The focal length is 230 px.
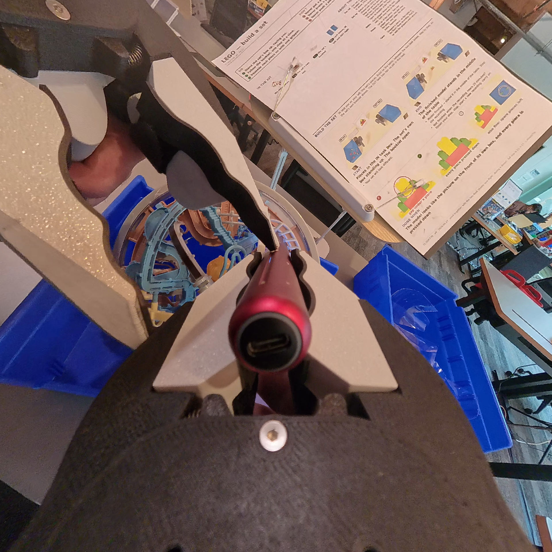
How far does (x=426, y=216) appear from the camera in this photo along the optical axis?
332mm

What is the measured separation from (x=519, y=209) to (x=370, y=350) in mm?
5925

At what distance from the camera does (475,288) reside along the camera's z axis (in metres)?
2.34

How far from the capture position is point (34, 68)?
0.08 m

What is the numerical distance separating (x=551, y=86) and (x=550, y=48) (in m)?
0.68

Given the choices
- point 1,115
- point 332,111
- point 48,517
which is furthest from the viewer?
point 332,111

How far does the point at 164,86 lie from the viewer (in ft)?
0.33

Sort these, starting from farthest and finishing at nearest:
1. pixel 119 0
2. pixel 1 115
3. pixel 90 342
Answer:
1. pixel 90 342
2. pixel 119 0
3. pixel 1 115

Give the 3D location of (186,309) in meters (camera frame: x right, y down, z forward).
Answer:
(-0.034, 0.013, 0.088)

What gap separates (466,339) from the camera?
1.432 feet

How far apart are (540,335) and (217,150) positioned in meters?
2.55

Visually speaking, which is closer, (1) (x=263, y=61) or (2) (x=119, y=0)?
(2) (x=119, y=0)

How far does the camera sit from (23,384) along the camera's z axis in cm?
14.3

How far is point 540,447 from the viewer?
2.18 metres

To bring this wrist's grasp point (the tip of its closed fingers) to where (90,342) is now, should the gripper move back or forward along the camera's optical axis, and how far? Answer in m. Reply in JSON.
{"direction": "forward", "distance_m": 0.083}

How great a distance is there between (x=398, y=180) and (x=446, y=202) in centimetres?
7.4

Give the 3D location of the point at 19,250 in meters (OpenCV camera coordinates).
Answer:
(-0.071, -0.007, 0.064)

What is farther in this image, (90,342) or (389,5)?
(389,5)

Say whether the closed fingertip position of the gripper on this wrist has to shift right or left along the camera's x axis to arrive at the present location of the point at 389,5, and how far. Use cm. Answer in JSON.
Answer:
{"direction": "right", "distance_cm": 17.0}

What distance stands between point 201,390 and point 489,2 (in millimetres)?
7821

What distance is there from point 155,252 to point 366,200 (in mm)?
276

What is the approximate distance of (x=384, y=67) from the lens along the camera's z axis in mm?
338

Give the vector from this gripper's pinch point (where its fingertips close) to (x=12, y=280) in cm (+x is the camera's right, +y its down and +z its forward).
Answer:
(-26.8, 1.9, 8.3)

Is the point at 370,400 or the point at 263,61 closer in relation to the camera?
the point at 370,400

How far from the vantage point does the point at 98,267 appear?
72 millimetres

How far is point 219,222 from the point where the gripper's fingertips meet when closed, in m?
0.08

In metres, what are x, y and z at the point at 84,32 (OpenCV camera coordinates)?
(-0.068, -0.086, 0.082)
